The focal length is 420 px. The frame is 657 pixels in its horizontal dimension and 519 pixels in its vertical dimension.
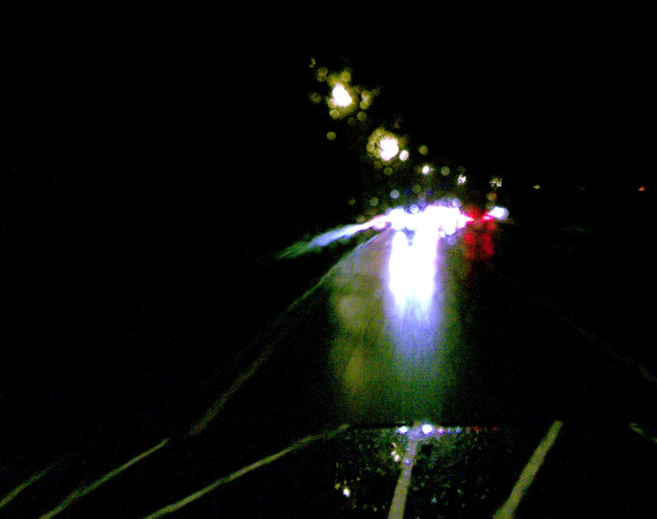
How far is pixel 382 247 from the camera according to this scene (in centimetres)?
1792

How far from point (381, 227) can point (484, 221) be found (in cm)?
943

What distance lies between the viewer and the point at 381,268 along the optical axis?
1157 centimetres

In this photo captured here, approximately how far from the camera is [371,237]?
22.6 m

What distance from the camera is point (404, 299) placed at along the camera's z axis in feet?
25.0

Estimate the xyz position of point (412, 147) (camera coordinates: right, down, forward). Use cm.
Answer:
(827, -1131, 4106)

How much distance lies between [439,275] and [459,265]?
190 cm

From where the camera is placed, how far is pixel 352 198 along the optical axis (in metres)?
75.4

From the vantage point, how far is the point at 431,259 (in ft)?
42.7

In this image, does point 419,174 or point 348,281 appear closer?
point 348,281

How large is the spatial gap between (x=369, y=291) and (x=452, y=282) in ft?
6.13

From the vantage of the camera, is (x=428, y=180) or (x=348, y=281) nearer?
(x=348, y=281)

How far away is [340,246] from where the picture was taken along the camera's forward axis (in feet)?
58.1

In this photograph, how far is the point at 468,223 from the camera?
24682 mm

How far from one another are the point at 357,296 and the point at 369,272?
285cm

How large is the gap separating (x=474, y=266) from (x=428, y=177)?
58.0 meters

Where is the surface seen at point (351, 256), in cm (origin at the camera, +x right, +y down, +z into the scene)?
(77, -9, 1453)

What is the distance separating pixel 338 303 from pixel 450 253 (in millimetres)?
7728

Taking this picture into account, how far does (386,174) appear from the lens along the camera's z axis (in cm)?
4248

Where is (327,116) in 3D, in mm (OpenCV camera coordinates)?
(-144, -6310, 18545)
